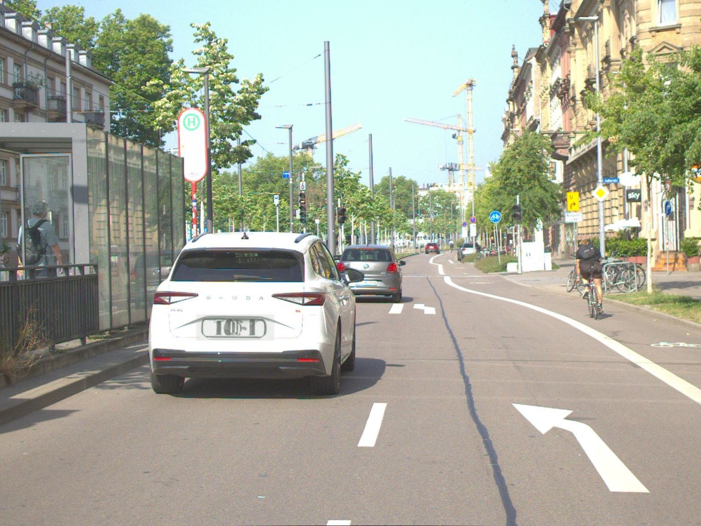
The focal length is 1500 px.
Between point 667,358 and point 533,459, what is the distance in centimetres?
969

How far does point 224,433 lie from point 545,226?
222ft

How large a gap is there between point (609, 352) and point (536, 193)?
56.5 meters

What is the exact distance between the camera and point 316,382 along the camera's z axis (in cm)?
1333

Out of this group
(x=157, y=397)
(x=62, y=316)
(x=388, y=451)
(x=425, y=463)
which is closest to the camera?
(x=425, y=463)

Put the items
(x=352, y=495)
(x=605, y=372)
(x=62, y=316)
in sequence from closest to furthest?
(x=352, y=495) → (x=62, y=316) → (x=605, y=372)

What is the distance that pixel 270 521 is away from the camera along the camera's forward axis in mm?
8185

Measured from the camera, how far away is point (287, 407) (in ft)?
44.8

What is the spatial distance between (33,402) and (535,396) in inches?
196

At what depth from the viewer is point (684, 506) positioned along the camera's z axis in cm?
867

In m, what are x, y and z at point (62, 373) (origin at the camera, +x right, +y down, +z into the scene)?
(-3.01, 1.15, 15.73)

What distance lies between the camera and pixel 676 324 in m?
27.9

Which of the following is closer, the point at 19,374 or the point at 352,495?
the point at 352,495

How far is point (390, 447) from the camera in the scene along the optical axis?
11.1 m

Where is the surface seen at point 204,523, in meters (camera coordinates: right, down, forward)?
(-0.79, 1.39, 8.08)

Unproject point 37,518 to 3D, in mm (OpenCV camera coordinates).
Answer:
(-1729, 1400, 8304)

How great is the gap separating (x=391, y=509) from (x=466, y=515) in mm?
454

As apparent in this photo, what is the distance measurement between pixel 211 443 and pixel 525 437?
95.9 inches

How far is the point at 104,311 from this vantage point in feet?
59.7

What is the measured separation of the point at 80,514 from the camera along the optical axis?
27.2 feet

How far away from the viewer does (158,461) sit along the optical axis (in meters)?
10.4

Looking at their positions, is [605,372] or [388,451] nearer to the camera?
[388,451]
